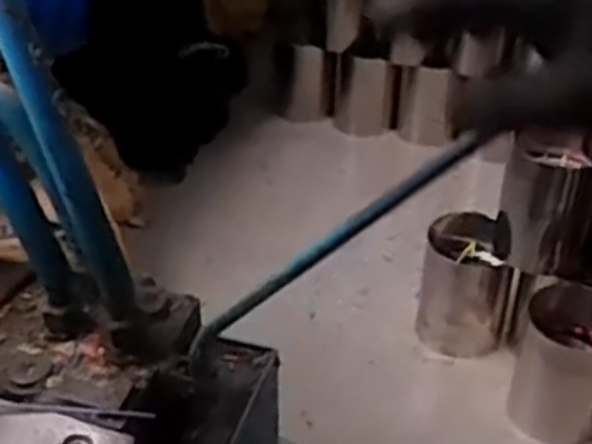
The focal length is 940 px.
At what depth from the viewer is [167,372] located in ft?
2.466

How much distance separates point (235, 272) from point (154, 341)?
2.284ft

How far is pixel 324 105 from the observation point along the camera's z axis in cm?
178.2

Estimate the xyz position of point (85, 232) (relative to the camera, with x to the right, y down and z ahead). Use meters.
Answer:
(-0.155, 0.008, 0.691)

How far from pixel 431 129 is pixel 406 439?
77.1 centimetres

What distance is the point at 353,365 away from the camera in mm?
1269

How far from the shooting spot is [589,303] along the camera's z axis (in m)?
1.144

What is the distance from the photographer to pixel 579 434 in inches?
45.23

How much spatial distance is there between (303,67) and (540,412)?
0.845 m

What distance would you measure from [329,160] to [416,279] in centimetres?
33.7

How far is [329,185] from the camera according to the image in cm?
162.8

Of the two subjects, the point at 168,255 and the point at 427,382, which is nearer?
the point at 427,382

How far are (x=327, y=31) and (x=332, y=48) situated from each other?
0.041 m

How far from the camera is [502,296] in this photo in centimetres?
122.5

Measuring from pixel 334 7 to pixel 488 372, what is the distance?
76.6cm

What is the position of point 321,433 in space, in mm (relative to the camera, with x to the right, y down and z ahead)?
(31, 259, 1143)

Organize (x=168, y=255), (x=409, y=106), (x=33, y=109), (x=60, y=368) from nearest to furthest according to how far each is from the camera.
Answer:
(x=33, y=109)
(x=60, y=368)
(x=168, y=255)
(x=409, y=106)

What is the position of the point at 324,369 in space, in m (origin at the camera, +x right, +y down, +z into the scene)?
(0.038, 0.196, 1.243)

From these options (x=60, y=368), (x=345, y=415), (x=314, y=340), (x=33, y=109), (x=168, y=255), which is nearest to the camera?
(x=33, y=109)

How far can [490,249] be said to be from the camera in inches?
51.01

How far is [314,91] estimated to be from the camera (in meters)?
1.774

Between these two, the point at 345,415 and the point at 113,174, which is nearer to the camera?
the point at 345,415

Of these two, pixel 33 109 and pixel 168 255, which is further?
pixel 168 255
